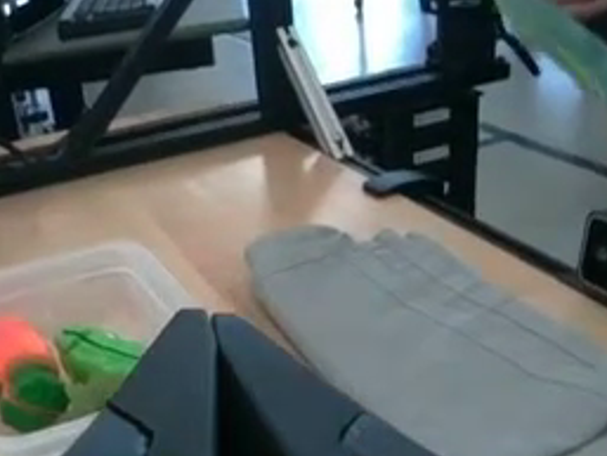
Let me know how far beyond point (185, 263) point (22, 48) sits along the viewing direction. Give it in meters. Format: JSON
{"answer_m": 0.508}
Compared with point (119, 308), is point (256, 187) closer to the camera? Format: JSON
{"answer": false}
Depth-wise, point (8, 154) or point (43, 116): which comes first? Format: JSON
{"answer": "point (8, 154)"}
